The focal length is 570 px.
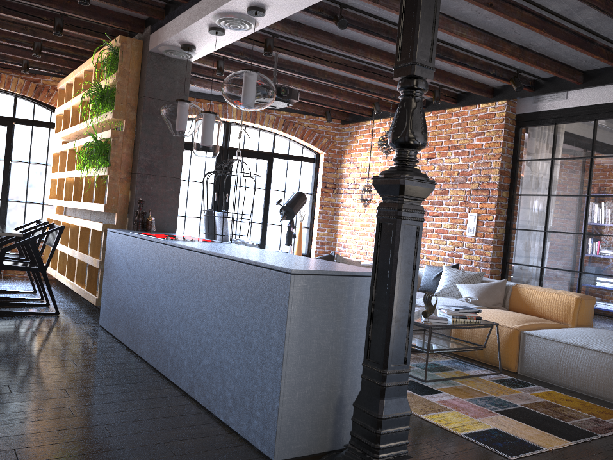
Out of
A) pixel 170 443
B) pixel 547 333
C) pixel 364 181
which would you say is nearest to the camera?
pixel 170 443

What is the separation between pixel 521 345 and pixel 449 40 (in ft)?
8.64

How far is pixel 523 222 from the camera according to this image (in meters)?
6.10

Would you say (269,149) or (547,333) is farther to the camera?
(269,149)

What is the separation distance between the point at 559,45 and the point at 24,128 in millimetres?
42765

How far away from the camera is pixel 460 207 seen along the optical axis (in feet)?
21.6

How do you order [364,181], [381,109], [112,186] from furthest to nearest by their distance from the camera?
[364,181], [381,109], [112,186]

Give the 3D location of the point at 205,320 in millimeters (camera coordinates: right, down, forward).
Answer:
(-552, 494, 3102)

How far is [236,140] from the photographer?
4566 cm

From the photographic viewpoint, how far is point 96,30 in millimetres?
5372

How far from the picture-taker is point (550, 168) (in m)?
5.86

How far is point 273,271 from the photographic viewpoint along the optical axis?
2.55m

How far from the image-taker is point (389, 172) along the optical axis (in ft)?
7.65

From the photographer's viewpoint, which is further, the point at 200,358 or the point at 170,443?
the point at 200,358

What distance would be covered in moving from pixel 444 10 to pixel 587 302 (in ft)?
9.18

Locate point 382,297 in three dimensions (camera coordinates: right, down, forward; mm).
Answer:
(317, 281, 2360)

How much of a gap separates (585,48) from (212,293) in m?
3.53

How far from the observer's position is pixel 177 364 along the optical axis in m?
3.38

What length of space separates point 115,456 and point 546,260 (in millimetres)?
4809

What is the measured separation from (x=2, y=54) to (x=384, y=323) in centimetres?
641

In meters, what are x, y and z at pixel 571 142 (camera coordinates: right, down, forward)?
(2.67, -0.88, 5.70)

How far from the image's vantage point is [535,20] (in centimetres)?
410
